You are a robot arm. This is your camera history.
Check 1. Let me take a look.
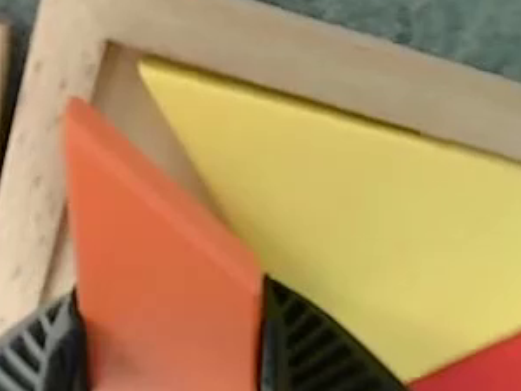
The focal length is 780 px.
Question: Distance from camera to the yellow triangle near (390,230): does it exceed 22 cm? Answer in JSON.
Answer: {"estimate": false}

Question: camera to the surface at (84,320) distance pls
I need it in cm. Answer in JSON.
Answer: {"estimate_cm": 11.1}

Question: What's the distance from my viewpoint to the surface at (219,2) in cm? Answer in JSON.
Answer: {"estimate_cm": 10.4}

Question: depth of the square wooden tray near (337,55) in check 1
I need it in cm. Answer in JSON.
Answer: {"estimate_cm": 10.8}

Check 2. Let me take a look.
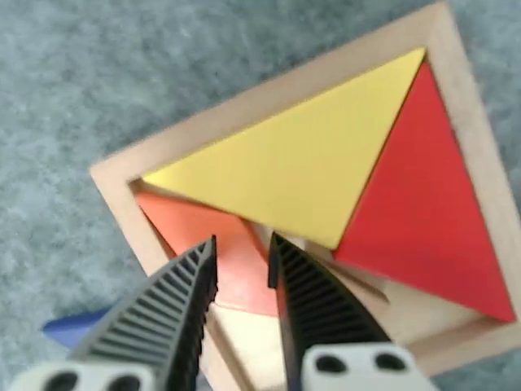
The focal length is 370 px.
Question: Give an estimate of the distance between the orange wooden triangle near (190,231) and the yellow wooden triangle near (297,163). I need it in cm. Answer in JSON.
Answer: {"estimate_cm": 4.3}

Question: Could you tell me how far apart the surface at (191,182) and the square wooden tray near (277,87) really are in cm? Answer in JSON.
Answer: {"estimate_cm": 4.1}

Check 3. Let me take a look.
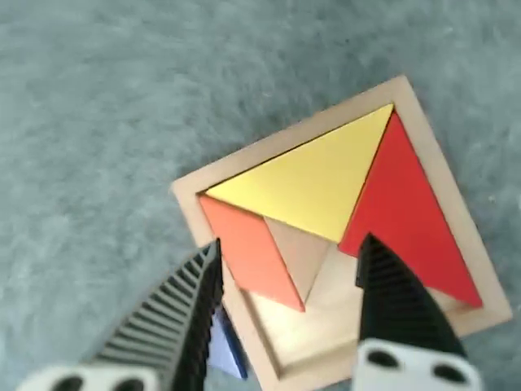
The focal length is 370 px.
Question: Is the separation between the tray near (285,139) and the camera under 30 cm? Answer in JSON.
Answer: {"estimate": true}

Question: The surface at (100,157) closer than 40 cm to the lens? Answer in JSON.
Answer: {"estimate": true}

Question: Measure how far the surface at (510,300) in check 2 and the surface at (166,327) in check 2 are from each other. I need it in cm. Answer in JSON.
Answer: {"estimate_cm": 11.8}

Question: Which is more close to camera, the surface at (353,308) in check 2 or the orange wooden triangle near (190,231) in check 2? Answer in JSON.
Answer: {"estimate": "surface at (353,308) in check 2"}

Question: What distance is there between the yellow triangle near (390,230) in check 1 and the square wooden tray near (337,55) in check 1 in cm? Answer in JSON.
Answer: {"estimate_cm": 2.9}

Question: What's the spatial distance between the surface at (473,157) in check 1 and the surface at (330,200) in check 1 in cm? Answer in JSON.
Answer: {"estimate_cm": 2.1}

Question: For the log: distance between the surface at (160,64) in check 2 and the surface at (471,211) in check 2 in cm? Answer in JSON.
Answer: {"estimate_cm": 11.2}

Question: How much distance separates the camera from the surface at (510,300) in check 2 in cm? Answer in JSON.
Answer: {"estimate_cm": 12.9}

